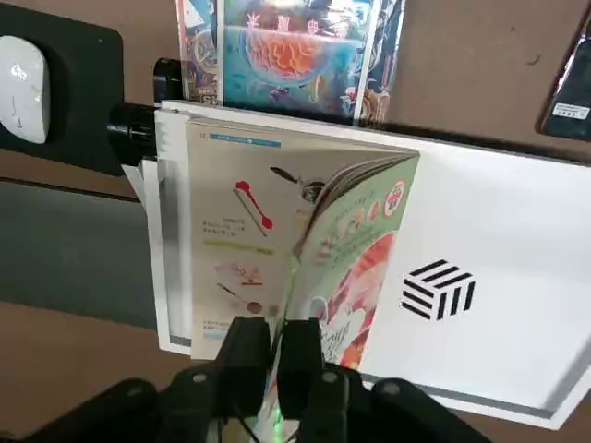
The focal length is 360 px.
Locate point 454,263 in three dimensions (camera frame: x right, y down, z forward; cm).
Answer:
(13.2, 3.2, 30.1)

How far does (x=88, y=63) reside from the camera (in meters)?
0.38

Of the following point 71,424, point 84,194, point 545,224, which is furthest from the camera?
point 84,194

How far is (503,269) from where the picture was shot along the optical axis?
29.7 cm

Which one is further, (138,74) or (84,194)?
(84,194)

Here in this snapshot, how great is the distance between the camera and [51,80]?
39.2cm

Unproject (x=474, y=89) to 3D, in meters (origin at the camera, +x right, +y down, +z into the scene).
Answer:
(0.170, -0.131, 0.342)

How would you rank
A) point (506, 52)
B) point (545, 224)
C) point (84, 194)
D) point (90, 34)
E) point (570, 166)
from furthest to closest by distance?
1. point (84, 194)
2. point (90, 34)
3. point (506, 52)
4. point (545, 224)
5. point (570, 166)

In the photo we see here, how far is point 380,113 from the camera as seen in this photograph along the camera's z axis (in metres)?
0.36

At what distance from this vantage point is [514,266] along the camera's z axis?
0.29m

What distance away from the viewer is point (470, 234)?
0.29 meters

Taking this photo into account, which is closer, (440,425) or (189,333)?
(440,425)

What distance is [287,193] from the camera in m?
0.28

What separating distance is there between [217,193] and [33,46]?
27.6 centimetres

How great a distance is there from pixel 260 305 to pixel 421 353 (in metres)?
0.17

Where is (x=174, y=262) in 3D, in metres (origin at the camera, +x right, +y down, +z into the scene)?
(-0.113, 0.034, 0.328)

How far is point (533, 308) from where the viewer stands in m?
0.31

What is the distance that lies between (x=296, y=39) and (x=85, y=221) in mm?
353

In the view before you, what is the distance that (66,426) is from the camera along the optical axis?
0.08 metres

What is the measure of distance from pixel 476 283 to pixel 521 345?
8.5 centimetres

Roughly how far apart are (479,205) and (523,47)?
16.6cm

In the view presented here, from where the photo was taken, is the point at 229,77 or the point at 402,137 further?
the point at 229,77

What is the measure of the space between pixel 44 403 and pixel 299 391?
2.628 feet
